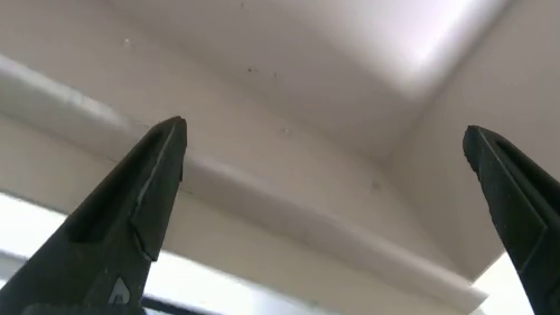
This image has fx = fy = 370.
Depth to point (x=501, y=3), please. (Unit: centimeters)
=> Estimated at 24.0 cm.
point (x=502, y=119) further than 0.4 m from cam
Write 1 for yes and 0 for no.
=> 0
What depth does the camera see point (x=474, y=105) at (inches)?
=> 9.3 in from the camera.
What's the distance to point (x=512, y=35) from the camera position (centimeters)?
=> It's about 22.7 cm away.
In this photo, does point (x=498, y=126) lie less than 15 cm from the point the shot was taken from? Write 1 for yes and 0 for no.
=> 0
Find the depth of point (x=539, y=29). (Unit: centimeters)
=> I'd say 21.0 cm.
